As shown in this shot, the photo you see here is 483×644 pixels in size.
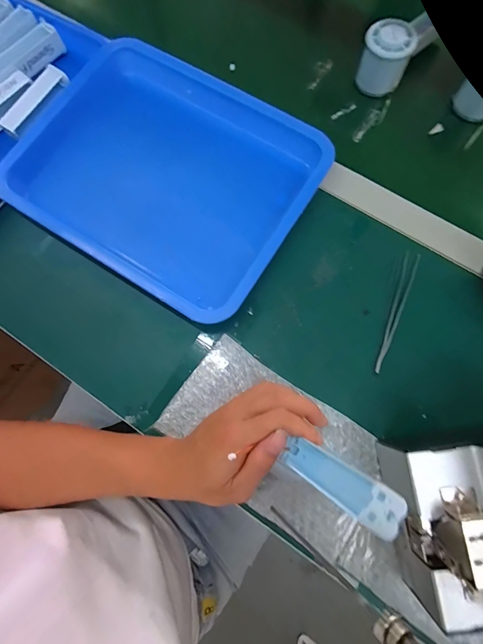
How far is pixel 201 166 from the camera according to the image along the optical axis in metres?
0.446

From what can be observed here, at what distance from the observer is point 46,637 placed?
218 millimetres

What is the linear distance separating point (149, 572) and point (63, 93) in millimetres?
550

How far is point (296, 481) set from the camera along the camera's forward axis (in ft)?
1.066

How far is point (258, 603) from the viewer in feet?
3.284

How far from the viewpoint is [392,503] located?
202mm

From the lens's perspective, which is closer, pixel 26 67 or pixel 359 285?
pixel 359 285

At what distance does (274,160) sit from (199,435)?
0.332 meters

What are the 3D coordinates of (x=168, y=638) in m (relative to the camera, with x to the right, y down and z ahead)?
(-0.061, 0.263, 0.281)

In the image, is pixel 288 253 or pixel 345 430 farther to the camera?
pixel 288 253

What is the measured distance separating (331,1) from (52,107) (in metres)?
0.775

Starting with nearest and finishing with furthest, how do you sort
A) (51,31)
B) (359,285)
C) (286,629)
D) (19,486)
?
(19,486), (359,285), (51,31), (286,629)

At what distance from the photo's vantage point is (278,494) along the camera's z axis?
0.326 m

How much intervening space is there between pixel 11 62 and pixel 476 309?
653 mm

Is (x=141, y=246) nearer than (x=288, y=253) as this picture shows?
No

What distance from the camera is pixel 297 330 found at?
0.375 metres

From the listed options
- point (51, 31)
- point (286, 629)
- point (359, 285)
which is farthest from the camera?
point (286, 629)

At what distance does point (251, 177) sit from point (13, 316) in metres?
0.334

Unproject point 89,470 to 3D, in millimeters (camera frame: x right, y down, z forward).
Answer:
(-146, 142, 325)

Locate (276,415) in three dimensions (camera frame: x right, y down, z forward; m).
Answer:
(0.029, 0.076, 0.274)

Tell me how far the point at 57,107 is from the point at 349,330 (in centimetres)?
44.3

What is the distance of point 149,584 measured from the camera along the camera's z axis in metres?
0.311

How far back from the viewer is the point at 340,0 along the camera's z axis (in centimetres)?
79.7
